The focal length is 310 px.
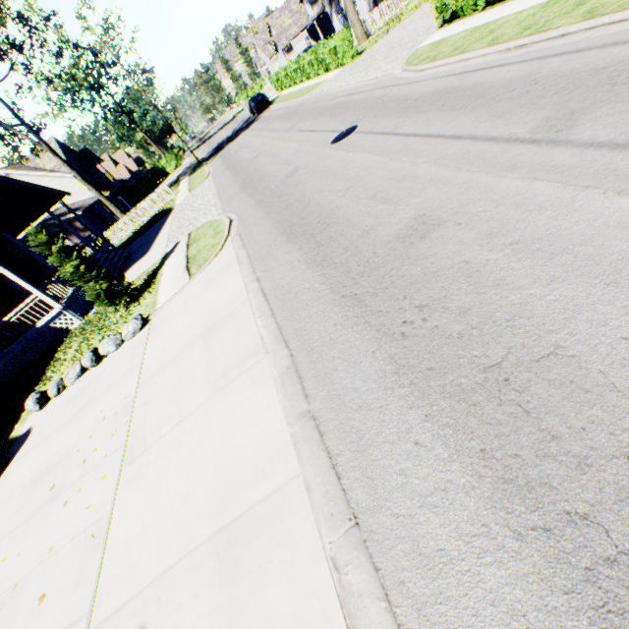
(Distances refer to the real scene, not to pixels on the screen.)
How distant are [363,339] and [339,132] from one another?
10538mm

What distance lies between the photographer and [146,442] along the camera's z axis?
17.9ft

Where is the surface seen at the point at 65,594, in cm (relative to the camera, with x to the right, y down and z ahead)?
(-335, 376, 423)

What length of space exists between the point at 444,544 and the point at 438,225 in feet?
13.9

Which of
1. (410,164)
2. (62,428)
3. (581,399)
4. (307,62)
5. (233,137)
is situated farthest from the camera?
(233,137)

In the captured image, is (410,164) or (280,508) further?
(410,164)

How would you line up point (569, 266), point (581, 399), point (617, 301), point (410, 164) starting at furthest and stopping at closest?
point (410, 164) > point (569, 266) > point (617, 301) > point (581, 399)

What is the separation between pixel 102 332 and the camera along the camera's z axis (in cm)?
1170

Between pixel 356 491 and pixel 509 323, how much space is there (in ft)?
7.60

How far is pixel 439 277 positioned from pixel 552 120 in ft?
11.9

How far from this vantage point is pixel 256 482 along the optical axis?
369 cm

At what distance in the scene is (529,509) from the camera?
229 centimetres

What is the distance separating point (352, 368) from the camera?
4.05 meters

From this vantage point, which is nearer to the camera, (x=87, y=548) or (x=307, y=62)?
(x=87, y=548)

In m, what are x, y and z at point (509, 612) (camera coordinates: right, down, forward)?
(1.26, 1.92, 2.03)

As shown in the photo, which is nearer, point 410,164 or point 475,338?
point 475,338

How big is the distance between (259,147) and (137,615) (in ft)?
69.8

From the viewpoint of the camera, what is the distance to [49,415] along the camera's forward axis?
903cm

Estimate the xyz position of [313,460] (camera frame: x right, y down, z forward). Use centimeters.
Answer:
(-2, 162, 350)

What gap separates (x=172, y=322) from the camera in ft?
27.6

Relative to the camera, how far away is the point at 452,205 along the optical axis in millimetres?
5160

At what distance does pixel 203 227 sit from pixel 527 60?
11615 millimetres

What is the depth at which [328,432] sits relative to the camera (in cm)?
362
